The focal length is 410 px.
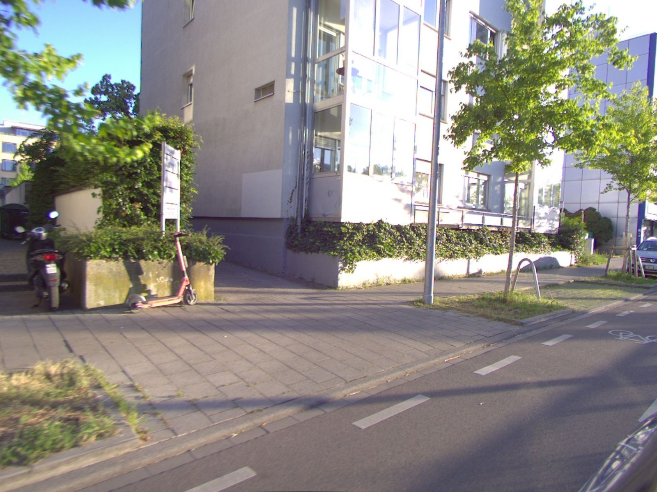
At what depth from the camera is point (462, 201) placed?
1683cm

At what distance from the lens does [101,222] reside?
7632 millimetres

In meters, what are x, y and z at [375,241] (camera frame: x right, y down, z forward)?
(1.18, -0.10, 10.41)

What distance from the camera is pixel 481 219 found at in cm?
1489

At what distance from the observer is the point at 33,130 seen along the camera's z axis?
36.4ft

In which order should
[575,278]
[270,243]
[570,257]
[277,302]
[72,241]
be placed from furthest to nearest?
[570,257]
[575,278]
[270,243]
[277,302]
[72,241]

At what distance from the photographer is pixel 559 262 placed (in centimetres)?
1848

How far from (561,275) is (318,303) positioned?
1091cm

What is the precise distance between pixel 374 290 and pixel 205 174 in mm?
7823

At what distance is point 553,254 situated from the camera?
18.0 m

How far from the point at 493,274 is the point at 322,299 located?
26.9 ft

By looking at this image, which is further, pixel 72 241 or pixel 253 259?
pixel 253 259

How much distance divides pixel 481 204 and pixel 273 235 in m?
10.5

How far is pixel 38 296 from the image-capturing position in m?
5.64

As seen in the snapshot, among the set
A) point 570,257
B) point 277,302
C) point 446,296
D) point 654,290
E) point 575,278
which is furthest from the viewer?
point 570,257

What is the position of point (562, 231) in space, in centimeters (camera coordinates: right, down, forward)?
(1126, -66, 2038)

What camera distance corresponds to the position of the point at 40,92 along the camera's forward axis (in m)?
2.56

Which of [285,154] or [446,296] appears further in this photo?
[285,154]

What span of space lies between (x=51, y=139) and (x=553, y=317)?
46.4 ft

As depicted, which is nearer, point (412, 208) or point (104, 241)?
point (104, 241)

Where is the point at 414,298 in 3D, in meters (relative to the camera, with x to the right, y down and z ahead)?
(1.70, 1.01, 8.25)

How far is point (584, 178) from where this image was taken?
3861cm

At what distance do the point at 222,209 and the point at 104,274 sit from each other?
23.7 feet
